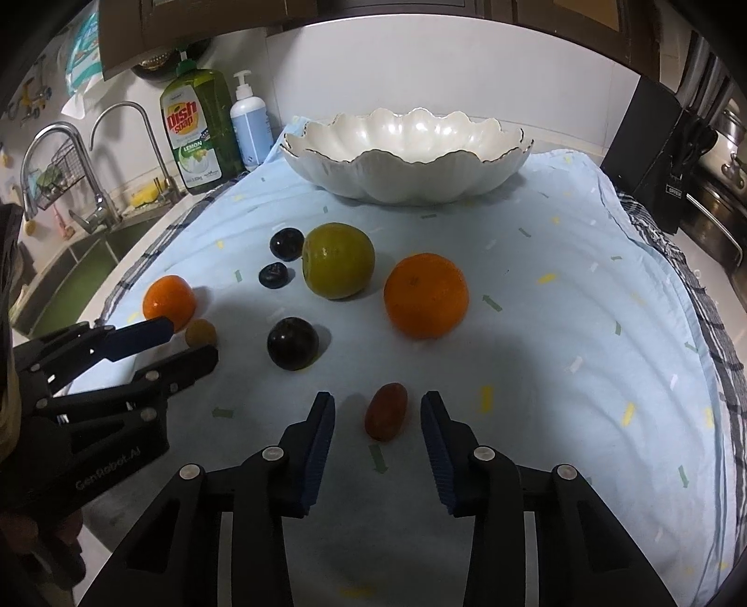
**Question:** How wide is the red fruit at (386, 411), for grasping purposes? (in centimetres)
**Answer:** I'd say 1.8 cm.

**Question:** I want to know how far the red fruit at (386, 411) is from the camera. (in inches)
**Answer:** I'd estimate 4.9 in.

